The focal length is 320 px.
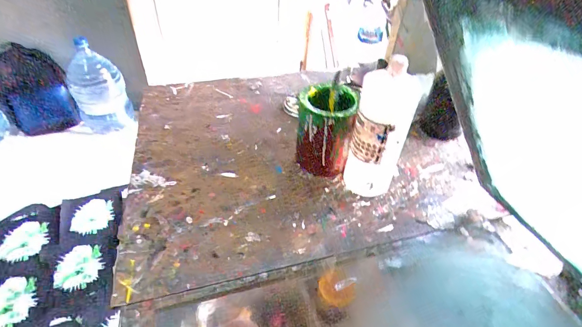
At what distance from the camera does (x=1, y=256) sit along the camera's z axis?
112.1 cm

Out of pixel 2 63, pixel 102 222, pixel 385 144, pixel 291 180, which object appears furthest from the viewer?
pixel 2 63

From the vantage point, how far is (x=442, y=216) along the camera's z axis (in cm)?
53.9

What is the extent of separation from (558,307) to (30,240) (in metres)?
1.518

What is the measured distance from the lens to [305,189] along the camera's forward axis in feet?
1.879

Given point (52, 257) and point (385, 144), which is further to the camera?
point (52, 257)

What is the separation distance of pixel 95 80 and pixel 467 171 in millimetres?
1678

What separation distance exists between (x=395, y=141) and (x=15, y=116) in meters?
1.887

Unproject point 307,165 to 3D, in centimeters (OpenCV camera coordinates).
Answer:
(3.1, 0.3, 59.3)

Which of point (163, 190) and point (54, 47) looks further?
point (54, 47)

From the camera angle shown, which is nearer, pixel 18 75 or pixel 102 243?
pixel 102 243

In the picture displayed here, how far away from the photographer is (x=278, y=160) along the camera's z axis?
2.099 feet

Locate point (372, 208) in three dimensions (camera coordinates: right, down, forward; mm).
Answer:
(142, 77, 547)

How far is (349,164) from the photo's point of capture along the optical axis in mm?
567

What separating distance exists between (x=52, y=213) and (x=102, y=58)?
0.750 metres

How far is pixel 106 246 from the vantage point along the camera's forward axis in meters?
1.200

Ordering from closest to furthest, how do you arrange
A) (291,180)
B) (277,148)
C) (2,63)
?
(291,180)
(277,148)
(2,63)

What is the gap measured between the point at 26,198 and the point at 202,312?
4.721 ft

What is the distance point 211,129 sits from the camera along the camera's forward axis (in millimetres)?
710

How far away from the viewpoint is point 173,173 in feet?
1.942

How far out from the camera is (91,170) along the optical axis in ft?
5.814

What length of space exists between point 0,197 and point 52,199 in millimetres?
211

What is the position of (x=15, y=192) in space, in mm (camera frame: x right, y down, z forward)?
(-1414, 147, 1617)
